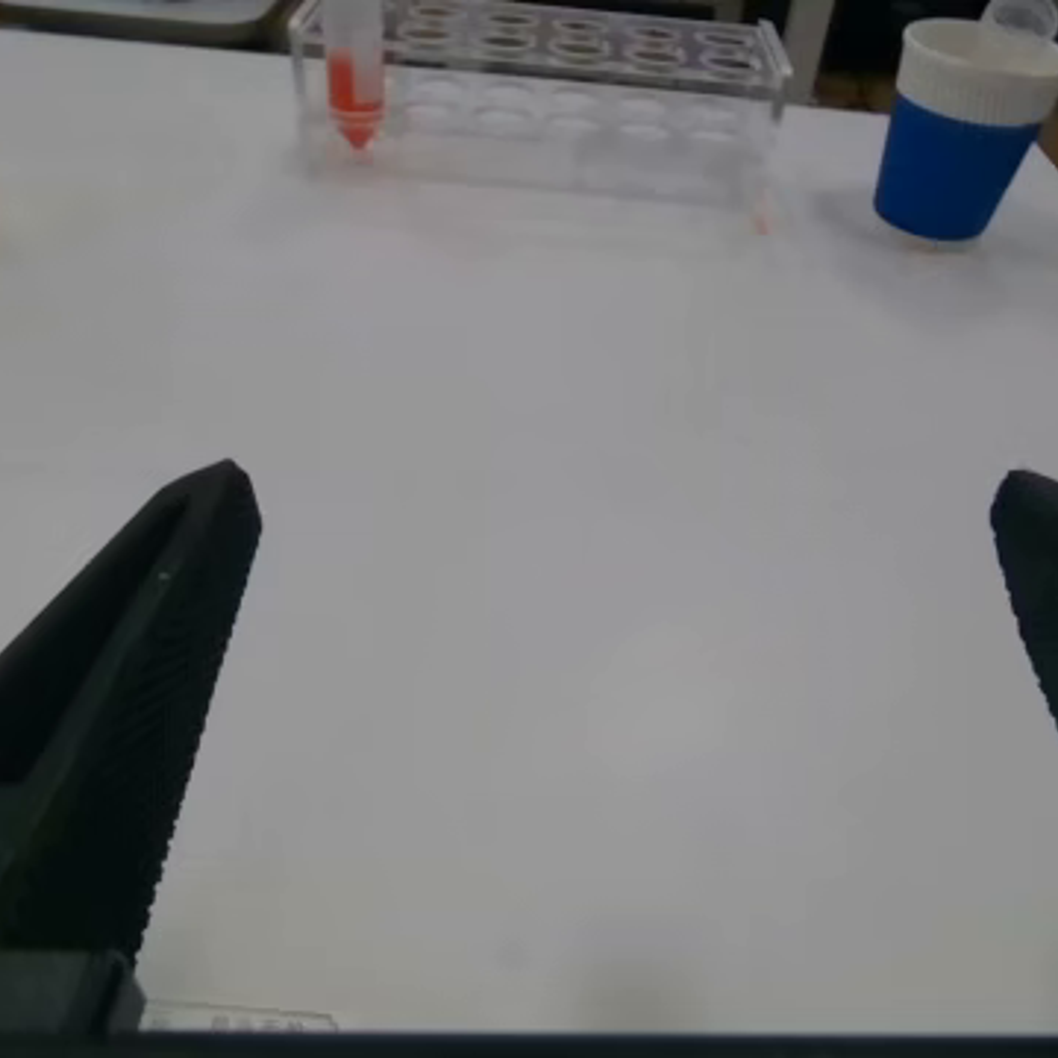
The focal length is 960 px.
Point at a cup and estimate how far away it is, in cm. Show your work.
Pixel: (977, 86)
Opposite edges: (892, 119), (1031, 145)
Size in pixels = sqrt((1031 - 892)^2 + (145 - 119)^2) = 141 px
Real size ≈ 6.4 cm
Distance from the camera = focal length * real size / size in pixels = 960 * 6.4 / 141 = 43.6 cm
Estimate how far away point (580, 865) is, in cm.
23.6
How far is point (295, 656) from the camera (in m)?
0.274
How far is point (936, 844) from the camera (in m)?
0.247
